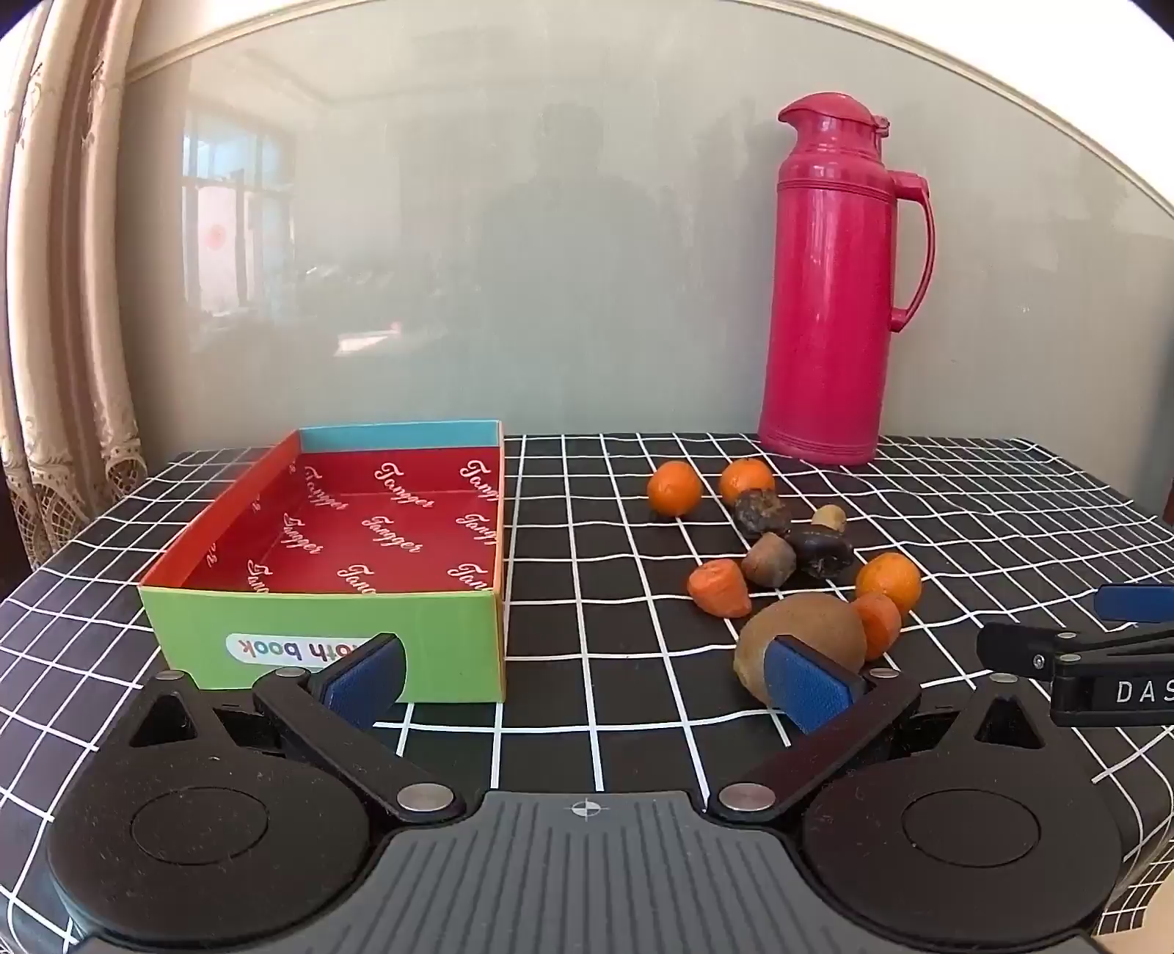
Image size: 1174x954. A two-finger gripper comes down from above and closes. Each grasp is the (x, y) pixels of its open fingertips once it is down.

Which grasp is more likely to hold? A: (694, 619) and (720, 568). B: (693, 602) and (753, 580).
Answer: A

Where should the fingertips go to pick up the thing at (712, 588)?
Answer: [[683, 571], [750, 619]]

